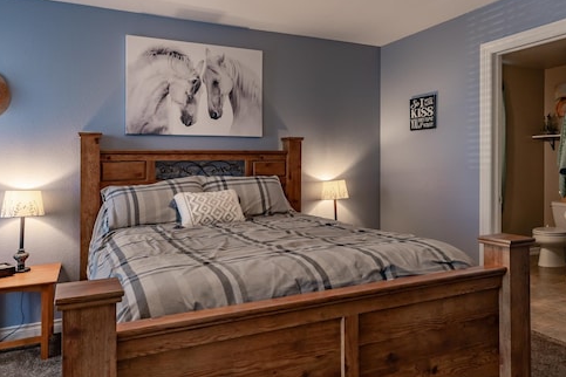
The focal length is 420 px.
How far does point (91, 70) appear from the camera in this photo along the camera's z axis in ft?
10.3

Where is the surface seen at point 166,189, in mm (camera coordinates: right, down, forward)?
(-824, 2, 2993)

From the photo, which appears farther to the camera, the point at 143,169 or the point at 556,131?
the point at 556,131

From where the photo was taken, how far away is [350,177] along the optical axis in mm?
4243

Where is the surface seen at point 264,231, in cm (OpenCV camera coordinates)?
(-11, 24, 244)

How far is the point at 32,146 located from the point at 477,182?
3.38 meters

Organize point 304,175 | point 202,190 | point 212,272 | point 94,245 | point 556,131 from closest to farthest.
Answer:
point 212,272
point 94,245
point 202,190
point 304,175
point 556,131

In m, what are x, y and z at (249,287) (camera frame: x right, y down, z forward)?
(-0.12, 0.34, 1.49)

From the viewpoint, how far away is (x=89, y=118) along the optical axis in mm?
3173

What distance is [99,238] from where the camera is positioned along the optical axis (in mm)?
2624

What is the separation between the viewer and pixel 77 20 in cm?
310

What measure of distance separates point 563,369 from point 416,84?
8.23 feet

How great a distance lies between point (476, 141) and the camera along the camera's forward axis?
3377 mm

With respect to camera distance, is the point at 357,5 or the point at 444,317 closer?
the point at 444,317

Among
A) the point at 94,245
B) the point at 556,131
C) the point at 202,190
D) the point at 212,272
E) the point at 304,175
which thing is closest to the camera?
the point at 212,272

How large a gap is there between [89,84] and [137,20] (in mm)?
642

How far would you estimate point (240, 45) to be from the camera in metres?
3.67

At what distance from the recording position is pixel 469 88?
342cm

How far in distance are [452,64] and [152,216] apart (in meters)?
2.72

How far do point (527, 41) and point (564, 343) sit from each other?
2.04m

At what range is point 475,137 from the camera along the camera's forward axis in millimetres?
3387

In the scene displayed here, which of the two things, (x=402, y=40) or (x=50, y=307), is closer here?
(x=50, y=307)

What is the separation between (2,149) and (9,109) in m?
0.28
